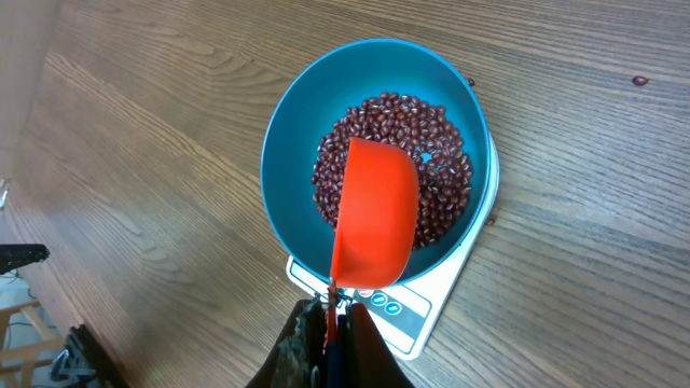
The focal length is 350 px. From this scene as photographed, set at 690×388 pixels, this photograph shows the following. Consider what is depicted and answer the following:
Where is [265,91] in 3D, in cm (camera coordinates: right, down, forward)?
(-9.0, -12.0, 41.2)

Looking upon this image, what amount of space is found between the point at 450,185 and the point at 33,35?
0.864 m

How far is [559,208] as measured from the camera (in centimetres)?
26.4

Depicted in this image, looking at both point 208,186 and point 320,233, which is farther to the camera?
point 208,186

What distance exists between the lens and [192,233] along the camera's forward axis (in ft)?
1.498

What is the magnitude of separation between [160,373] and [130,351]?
71mm

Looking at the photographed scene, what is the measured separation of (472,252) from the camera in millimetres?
291

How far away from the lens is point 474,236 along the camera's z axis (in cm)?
27.1

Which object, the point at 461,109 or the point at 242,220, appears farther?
the point at 242,220

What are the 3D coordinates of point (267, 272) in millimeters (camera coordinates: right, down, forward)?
(-83, 90, 393)

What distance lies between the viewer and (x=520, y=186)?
27.7 centimetres

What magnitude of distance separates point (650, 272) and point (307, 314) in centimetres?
26.9

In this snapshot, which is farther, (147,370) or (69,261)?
(69,261)

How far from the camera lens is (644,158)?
0.241m

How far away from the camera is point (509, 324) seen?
0.275 meters

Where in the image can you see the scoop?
(375, 210)

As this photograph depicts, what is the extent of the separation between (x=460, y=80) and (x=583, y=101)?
0.418ft

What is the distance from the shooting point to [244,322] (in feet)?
1.331
